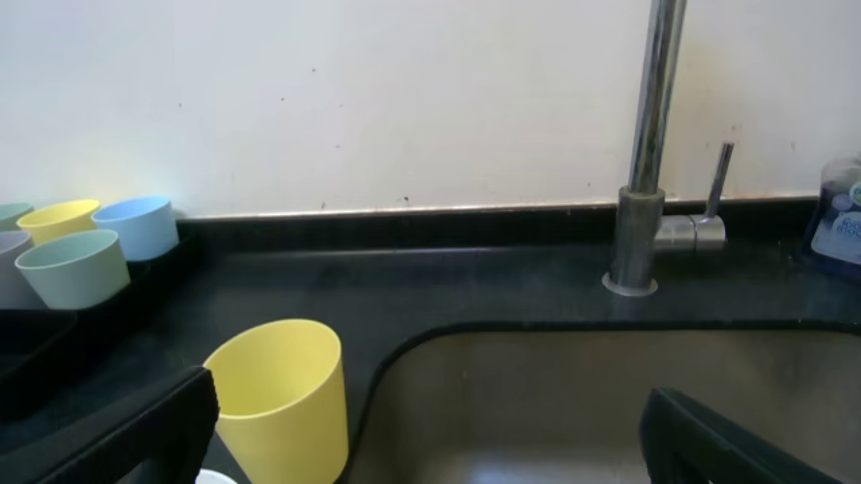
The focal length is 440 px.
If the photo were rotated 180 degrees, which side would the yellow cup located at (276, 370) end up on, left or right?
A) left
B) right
B
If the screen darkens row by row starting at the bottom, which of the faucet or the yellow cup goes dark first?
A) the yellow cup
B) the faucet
A
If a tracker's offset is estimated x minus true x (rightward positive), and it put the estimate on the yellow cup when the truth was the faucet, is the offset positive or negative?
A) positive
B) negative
B
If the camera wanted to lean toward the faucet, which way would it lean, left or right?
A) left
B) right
B
